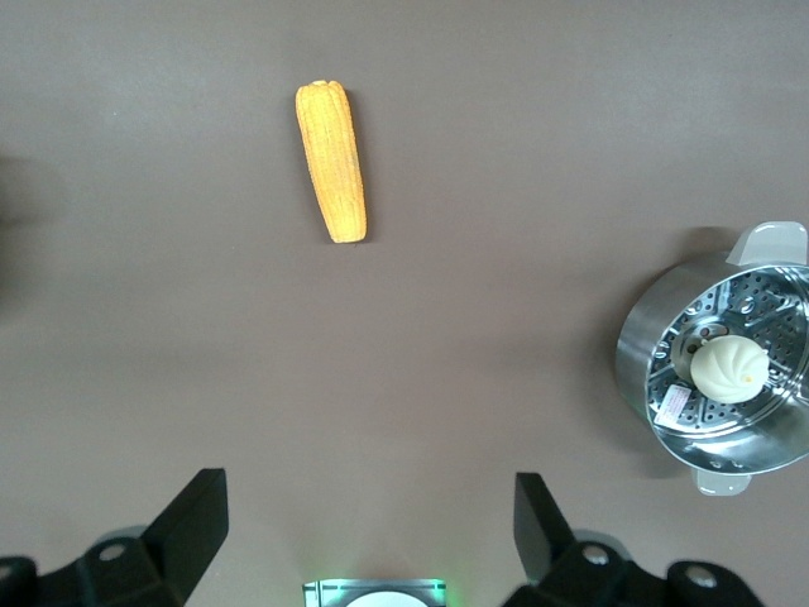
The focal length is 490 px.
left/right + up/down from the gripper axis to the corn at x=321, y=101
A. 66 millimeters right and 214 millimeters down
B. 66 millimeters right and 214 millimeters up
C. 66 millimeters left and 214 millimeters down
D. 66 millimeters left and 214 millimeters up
D. 66 millimeters left and 214 millimeters up
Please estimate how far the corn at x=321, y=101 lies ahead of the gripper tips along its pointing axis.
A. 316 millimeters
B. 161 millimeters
A. 316 millimeters
